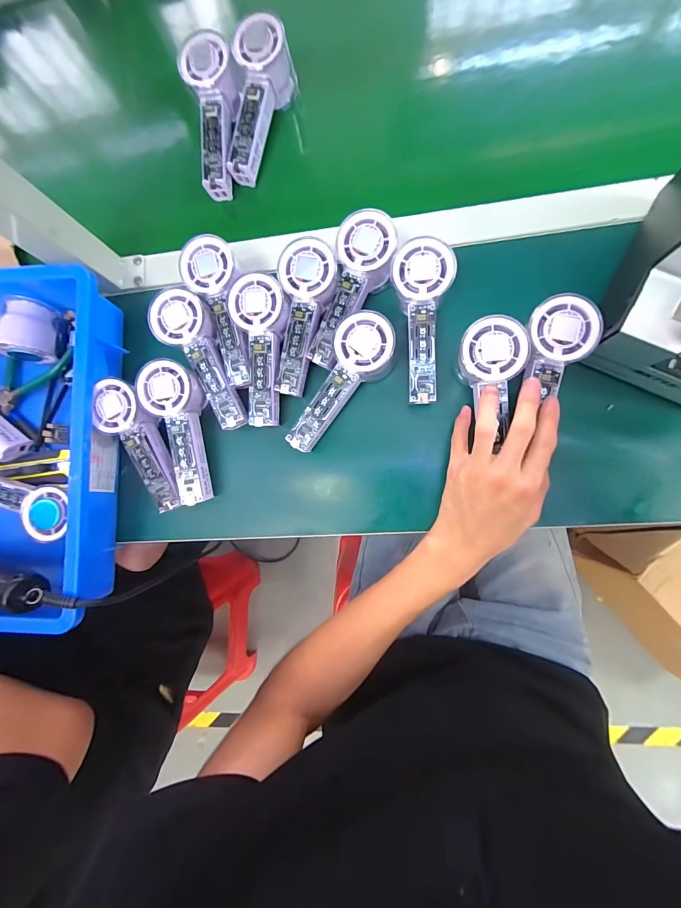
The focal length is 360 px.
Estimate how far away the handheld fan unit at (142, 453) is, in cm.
38.7
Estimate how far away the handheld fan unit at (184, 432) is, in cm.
38.5
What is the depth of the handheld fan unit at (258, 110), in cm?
41.2
